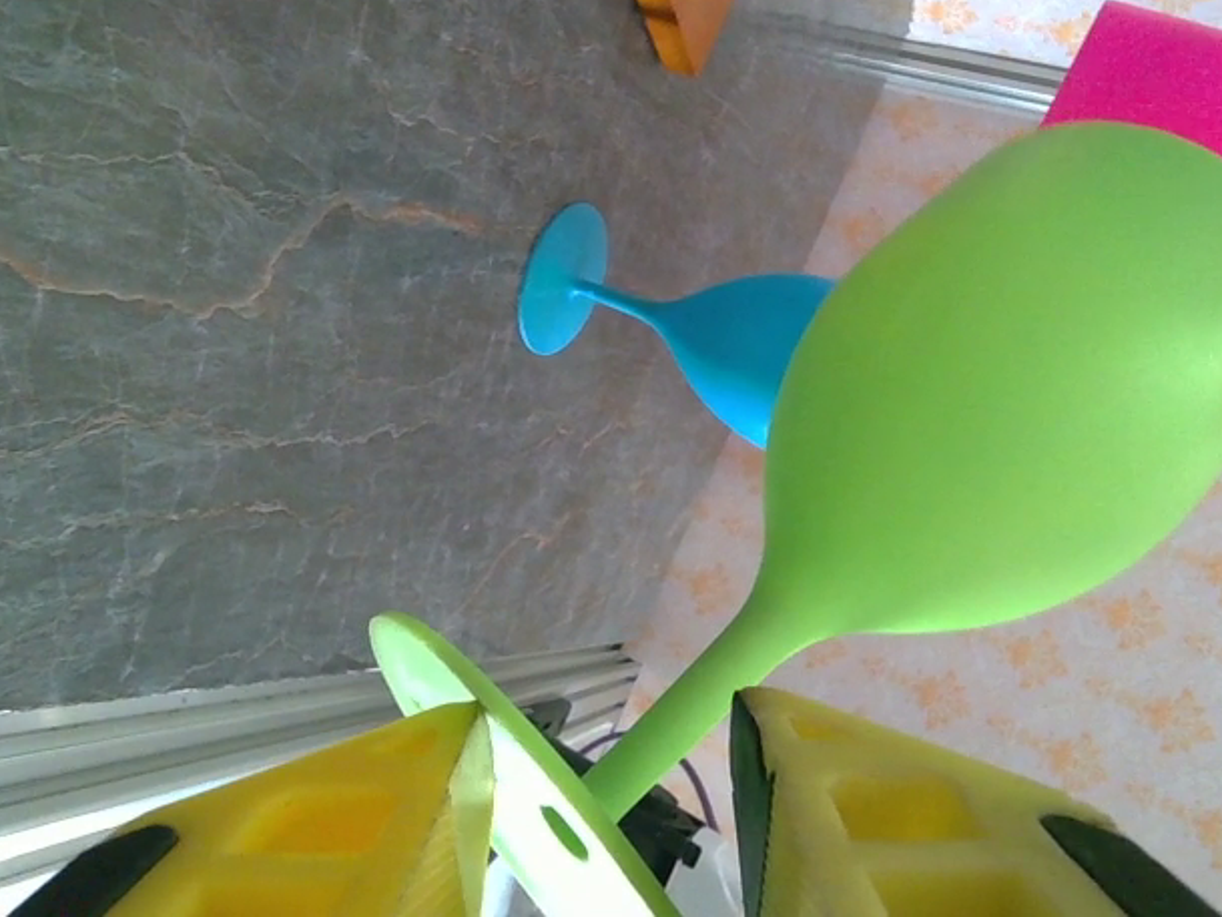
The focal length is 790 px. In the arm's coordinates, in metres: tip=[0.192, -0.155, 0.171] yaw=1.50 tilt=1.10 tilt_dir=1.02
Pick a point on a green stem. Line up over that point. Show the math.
Green stem: at (713, 701)
Going straight down, the gripper lands: left of the image
Error right in the image ≈ 0.015 m
Error up in the image ≈ -0.018 m
Image right, in the arm's axes = (cos(yaw), sin(yaw)) = (cos(1.50), sin(1.50)) = (0.071, 0.997)
Image up, in the arm's axes = (-sin(yaw), cos(yaw)) = (-0.997, 0.071)
Move = error right × image right + error up × image up = 0.015 × (0.071, 0.997) + (-0.018) × (-0.997, 0.071) = (0.019, 0.014) m
Target = tip + move = (0.192, -0.155) + (0.019, 0.014) = (0.211, -0.141) m
Length of the move = √(0.019² + 0.014²) = 0.024 m
Lined up before moving (within 0.02 m)? 0.024 ≥ 0.02, so no
